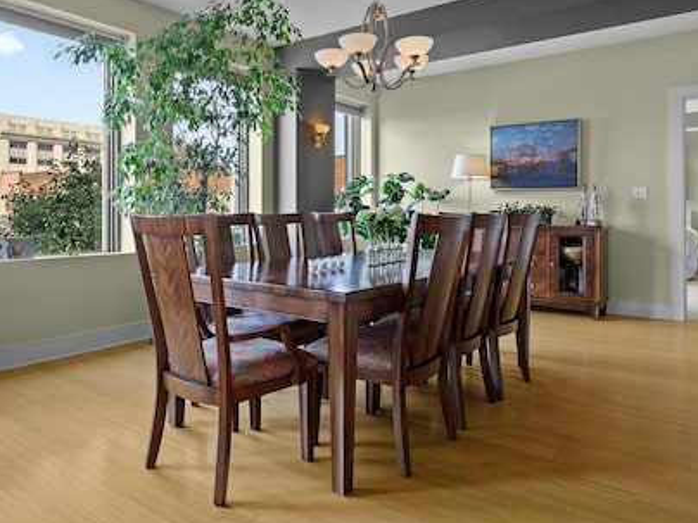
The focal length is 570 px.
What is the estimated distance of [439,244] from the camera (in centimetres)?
227

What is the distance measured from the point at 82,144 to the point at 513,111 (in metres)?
4.37

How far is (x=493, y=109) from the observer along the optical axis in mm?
6310

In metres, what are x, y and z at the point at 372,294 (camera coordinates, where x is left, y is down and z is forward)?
(-0.09, 0.12, 2.21)

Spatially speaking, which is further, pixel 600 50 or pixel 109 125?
pixel 600 50

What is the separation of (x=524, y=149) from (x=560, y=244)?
117cm

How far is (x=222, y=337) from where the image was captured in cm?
200

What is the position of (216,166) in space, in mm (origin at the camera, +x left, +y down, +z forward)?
(982, -707, 4140)

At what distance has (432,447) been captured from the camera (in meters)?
2.55

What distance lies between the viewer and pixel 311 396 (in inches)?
93.5

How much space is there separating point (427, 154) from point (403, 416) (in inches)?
197

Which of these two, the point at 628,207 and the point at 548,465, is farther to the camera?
the point at 628,207

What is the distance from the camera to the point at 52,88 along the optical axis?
3910mm

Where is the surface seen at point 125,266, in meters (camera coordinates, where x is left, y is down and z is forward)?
(1.74, 0.04, 4.36)

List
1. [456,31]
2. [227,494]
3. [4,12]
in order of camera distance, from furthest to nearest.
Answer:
[456,31] → [4,12] → [227,494]

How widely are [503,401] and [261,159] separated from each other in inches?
135

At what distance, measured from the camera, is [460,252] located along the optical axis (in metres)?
2.39

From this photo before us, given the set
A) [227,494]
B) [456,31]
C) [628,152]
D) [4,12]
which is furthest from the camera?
[628,152]

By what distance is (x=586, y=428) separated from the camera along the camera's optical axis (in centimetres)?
280

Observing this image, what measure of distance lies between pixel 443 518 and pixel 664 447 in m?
1.21

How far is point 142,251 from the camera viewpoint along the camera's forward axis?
218 centimetres

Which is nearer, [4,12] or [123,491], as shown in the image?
[123,491]

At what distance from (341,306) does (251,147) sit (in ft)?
12.6
